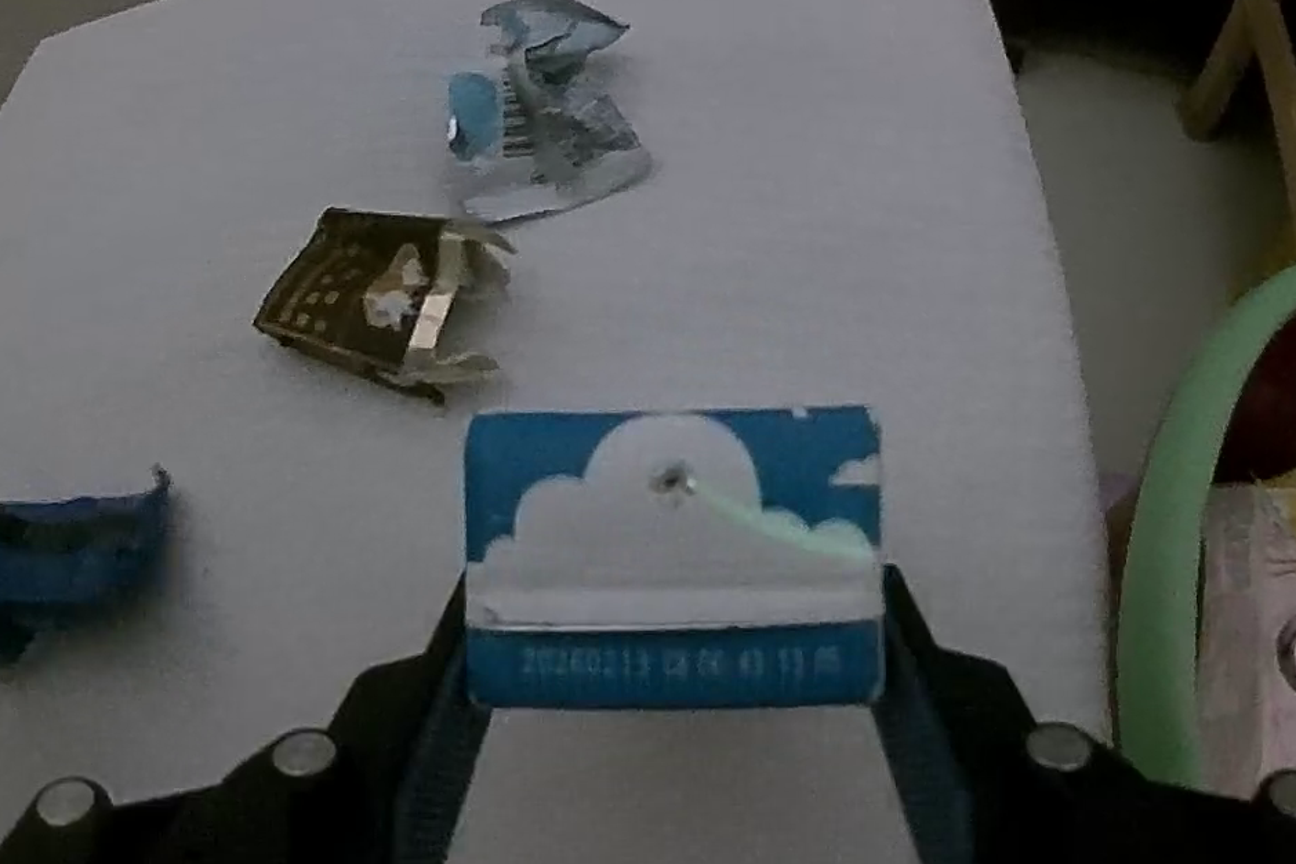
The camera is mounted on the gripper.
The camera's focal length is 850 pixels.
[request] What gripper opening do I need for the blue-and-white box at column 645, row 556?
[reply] 47mm
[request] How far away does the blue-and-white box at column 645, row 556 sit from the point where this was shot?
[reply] 93mm
